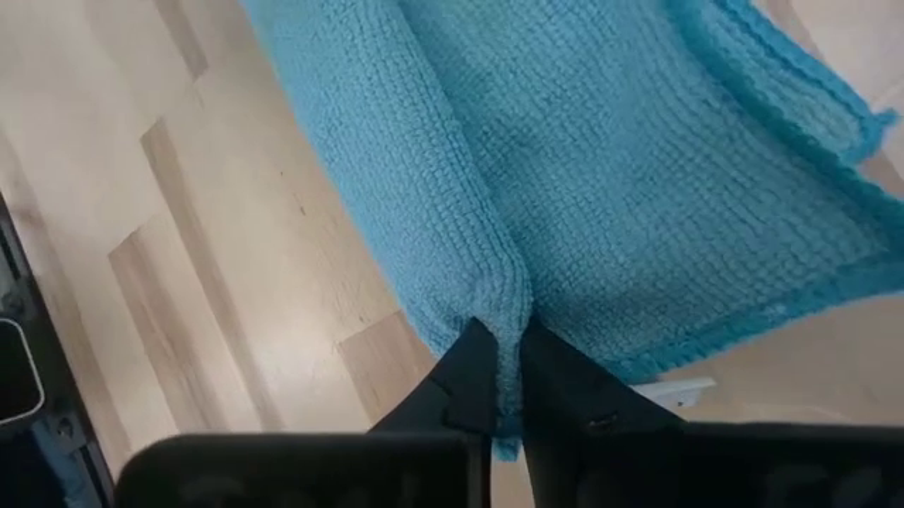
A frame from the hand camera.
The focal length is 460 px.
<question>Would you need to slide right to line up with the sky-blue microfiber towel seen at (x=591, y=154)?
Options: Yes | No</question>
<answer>Yes</answer>
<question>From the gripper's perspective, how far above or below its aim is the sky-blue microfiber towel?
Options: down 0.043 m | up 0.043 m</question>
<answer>up 0.043 m</answer>
